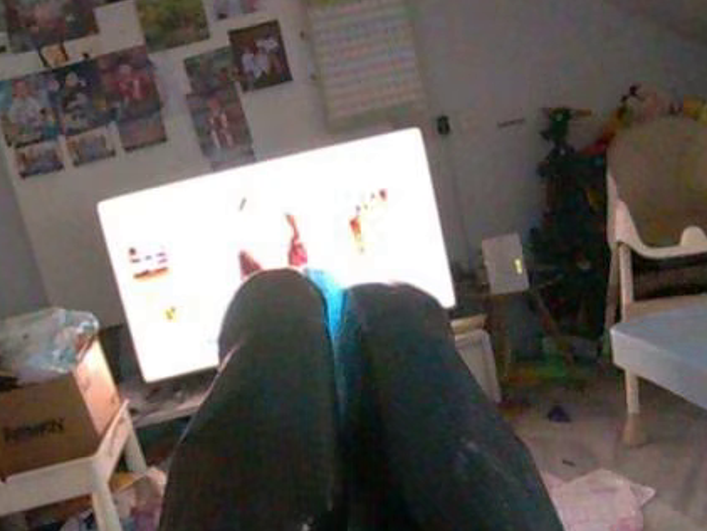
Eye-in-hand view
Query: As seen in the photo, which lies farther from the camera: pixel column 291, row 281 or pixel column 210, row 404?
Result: pixel column 291, row 281
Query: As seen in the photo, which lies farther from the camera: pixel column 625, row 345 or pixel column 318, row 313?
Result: pixel column 625, row 345
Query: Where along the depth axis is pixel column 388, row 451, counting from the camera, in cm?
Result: 6.5
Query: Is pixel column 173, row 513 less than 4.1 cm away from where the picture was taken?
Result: nope
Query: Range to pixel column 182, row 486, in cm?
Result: 6.2
